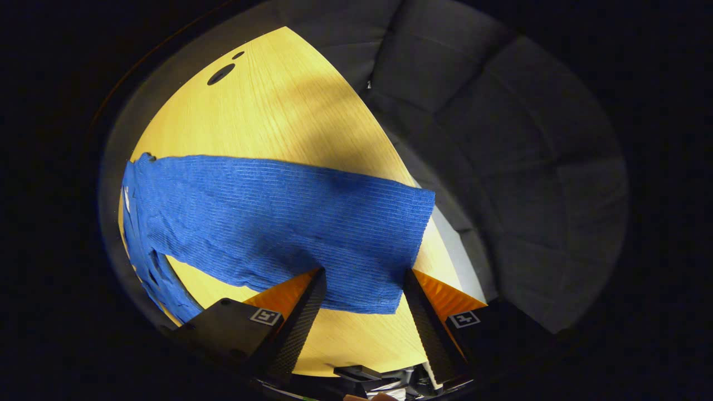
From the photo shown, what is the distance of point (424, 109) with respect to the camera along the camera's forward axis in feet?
1.598

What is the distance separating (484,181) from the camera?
0.440 metres

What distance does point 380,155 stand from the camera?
11.3 centimetres

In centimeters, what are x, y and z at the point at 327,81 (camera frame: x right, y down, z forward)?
(-2.3, -10.5, 10.2)

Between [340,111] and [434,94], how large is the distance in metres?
0.484

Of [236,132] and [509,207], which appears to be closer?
[236,132]

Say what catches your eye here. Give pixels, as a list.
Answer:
- blue jacket (267,229)
- yellow table (267,111)

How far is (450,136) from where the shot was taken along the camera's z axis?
0.490m

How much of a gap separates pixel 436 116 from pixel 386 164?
530 millimetres

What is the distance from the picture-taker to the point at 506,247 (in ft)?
1.353

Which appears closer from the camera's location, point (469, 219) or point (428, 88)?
point (428, 88)

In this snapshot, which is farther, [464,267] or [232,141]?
[464,267]

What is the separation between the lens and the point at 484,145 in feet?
1.308

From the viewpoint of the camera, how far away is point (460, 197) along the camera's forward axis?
21.19 inches

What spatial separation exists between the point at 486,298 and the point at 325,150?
3.298ft

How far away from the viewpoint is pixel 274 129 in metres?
0.106

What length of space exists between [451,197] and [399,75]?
49.9cm

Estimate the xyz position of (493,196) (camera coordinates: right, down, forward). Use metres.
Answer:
(0.411, -0.028, 0.426)
